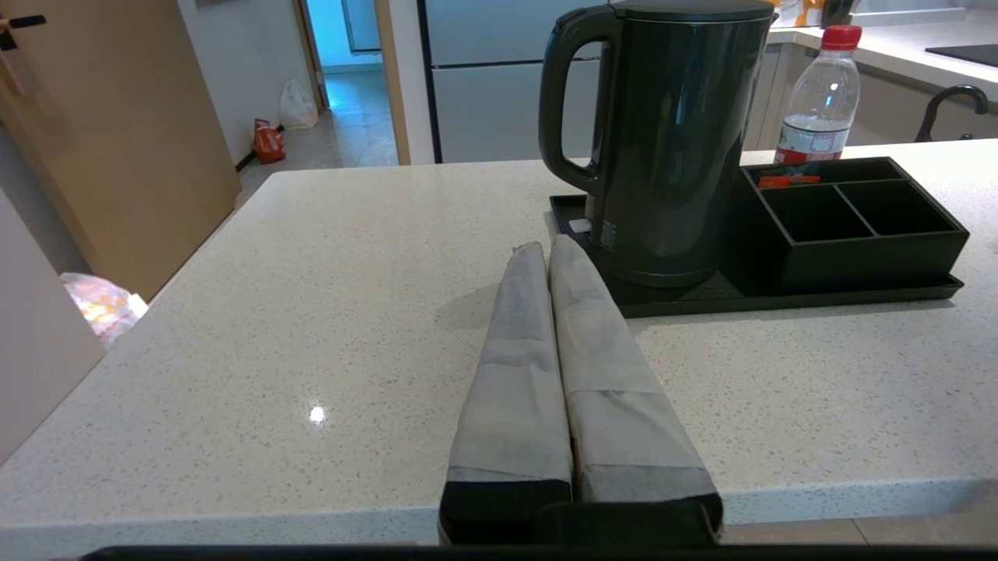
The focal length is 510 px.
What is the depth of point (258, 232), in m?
0.636
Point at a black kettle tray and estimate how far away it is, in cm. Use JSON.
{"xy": [729, 293], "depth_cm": 50.0}
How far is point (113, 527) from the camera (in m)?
0.320
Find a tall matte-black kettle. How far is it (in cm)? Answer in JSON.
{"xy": [684, 45], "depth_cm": 38.7}
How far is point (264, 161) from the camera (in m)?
3.640
